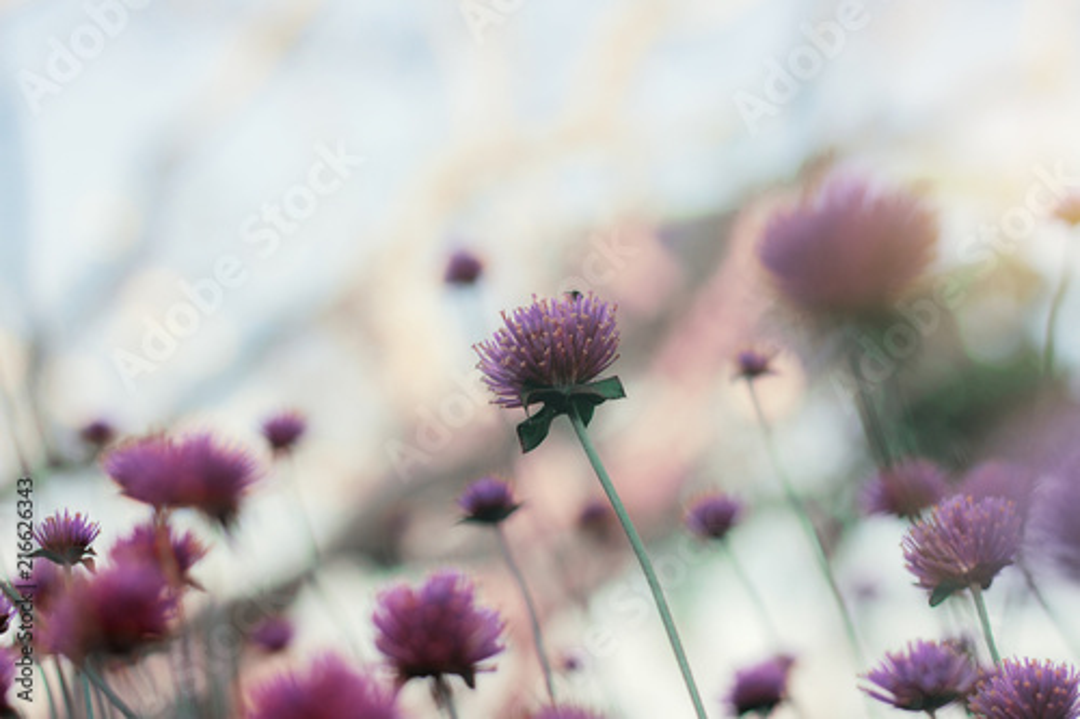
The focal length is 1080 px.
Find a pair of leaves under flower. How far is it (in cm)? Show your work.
Position in the image: (564, 407)
Edge pixels: (519, 428), (621, 381)
Size in the image = √((621 - 519)² + (428 - 381)²) = 112 px
Real size ≈ 1.6 cm
Depth = focal length × real size / size in the image = 1080 × 1.6 / 112 = 15.4 cm
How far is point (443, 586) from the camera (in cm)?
13.9
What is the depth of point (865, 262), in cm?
17.3
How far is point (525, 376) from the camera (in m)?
0.159
